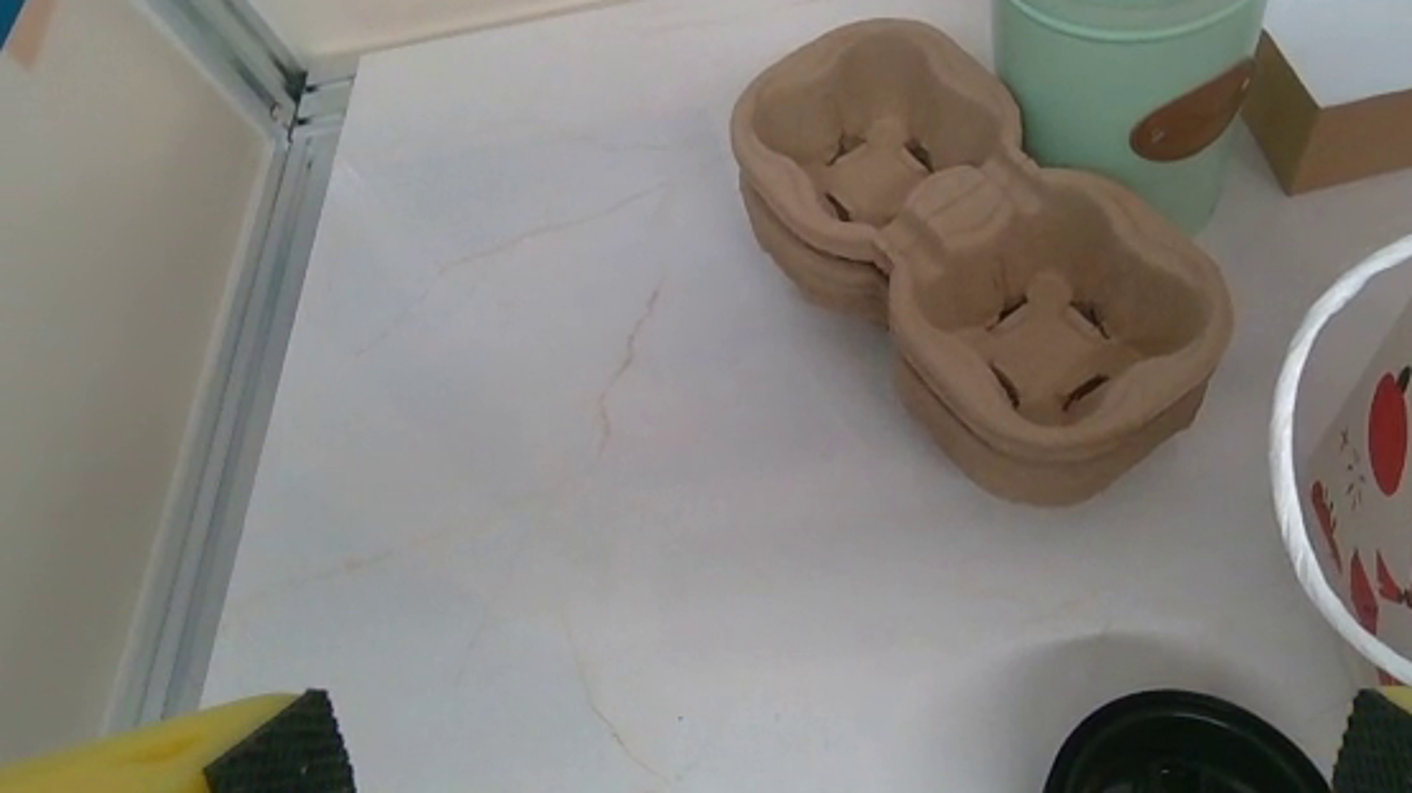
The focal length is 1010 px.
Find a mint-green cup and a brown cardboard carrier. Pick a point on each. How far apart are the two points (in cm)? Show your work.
Mint-green cup: at (1097, 62), depth ≈ 36.3 cm
Brown cardboard carrier: at (1061, 325), depth ≈ 39.3 cm
Difference in the image plane ≈ 9.4 cm
Depth difference = 39.3 − 36.3 = 3.0 cm
Straight-line distance = √(difference in the image plane² + depth difference²) = √(9.4² + 3.0²) = 9.9 cm
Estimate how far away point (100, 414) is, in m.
0.512
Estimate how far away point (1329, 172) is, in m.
0.455
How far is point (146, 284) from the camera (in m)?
0.557
